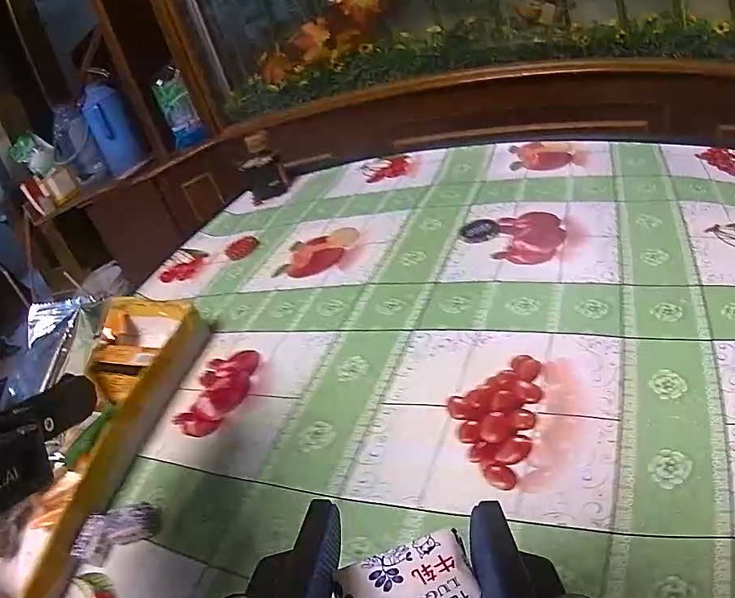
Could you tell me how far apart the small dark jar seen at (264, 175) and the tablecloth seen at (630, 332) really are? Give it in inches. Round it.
Approximately 21 inches.
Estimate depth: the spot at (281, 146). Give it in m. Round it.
I'd say 1.43 meters.
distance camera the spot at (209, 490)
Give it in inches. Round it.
11 inches.
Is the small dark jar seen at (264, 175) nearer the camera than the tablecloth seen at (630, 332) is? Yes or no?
no
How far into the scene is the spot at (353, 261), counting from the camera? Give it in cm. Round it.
45 centimeters.
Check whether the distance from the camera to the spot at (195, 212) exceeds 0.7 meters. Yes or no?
yes
